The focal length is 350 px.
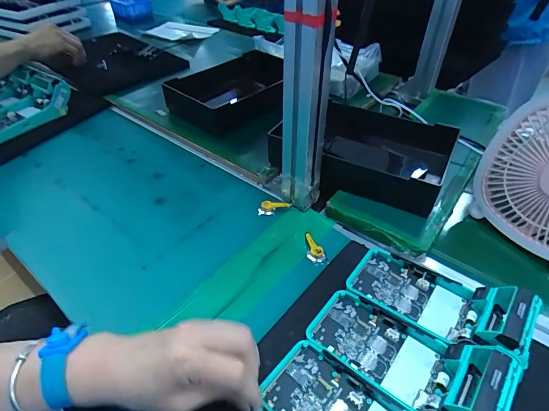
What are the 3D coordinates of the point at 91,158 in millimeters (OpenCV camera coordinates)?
(-318, -82, 617)

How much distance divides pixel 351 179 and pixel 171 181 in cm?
28.3

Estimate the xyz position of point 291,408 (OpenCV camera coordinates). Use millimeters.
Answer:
(15, 179, 311)

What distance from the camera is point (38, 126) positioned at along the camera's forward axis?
675 mm

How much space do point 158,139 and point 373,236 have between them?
42.3 centimetres

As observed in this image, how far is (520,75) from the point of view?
1131mm

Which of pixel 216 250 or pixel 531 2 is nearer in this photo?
pixel 216 250

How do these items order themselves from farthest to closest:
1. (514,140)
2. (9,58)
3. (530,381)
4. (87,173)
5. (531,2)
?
(531,2) → (9,58) → (87,173) → (514,140) → (530,381)

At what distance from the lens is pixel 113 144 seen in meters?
0.636

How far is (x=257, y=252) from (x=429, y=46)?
1.891 feet

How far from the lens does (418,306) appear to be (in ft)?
1.262

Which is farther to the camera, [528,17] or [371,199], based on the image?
[528,17]

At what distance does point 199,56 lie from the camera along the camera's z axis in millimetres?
967

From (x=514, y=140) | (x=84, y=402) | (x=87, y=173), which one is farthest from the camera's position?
(x=87, y=173)

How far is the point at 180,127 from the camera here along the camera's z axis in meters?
0.663

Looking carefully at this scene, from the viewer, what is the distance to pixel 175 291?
0.412 m

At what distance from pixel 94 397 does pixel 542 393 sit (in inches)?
15.79

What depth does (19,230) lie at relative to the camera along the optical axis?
1.637ft

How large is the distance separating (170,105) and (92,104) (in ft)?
0.617

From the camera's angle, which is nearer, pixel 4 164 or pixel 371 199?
pixel 371 199

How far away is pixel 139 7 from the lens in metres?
1.070

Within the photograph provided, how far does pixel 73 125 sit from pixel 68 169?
0.453ft

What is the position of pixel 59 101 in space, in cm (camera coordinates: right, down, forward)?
(-42.2, -20.4, 69.3)
